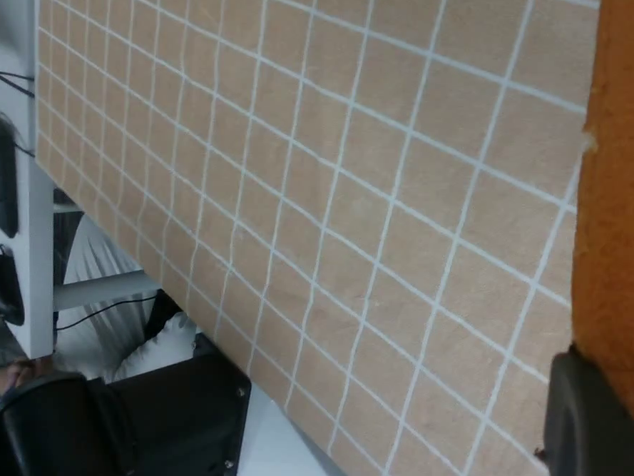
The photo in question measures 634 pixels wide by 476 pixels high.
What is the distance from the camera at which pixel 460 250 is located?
33.0cm

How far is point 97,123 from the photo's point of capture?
68.6cm

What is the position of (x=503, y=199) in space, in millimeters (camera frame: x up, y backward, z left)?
(19, -306, -90)

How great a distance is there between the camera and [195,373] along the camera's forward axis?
0.517 m

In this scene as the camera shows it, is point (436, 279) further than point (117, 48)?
No

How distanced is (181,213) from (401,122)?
0.274m

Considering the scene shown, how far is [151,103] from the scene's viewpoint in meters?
0.585

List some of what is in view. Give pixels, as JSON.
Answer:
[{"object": "orange crust", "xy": [632, 188]}]

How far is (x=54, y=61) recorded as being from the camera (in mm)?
762

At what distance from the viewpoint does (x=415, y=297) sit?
1.180ft

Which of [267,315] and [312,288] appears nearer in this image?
[312,288]

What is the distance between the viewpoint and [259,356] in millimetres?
496

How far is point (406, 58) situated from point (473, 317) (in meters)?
0.142

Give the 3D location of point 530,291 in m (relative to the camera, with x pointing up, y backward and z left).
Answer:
(-0.025, -0.300, -0.101)

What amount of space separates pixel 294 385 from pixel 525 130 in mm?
257

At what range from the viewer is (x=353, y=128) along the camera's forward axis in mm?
384

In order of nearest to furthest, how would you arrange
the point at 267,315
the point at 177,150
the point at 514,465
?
the point at 514,465 < the point at 267,315 < the point at 177,150

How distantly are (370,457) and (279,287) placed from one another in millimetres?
133
